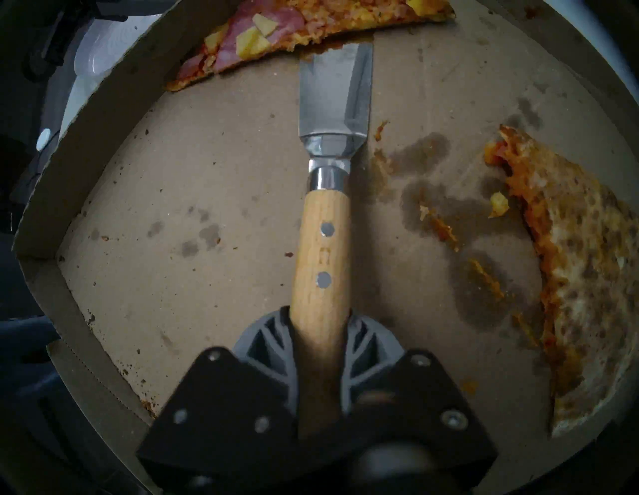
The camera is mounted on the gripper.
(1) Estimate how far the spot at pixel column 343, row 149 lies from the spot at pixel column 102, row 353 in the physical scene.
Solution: 230 millimetres
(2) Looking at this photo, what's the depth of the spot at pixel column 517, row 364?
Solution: 120 millimetres
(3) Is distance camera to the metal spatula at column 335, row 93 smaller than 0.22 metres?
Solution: yes
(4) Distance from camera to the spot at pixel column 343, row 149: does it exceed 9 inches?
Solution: no
